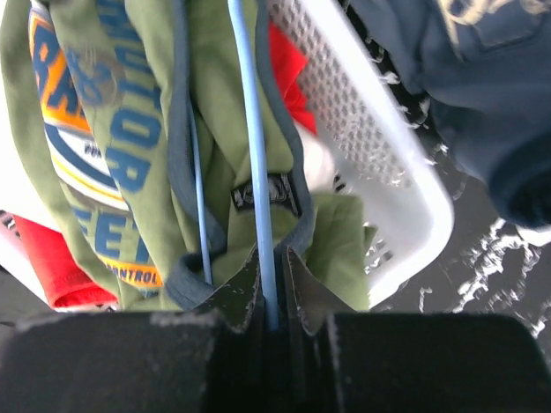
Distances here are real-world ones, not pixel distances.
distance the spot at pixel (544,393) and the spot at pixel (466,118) I'd say 23.9 cm.
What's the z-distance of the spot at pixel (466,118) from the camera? 22.9 cm or so.
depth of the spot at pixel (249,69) Approximately 12.4 cm.
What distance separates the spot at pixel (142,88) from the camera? That's 19.4 cm.
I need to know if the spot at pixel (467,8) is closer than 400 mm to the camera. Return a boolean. True
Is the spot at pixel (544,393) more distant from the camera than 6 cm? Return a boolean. False
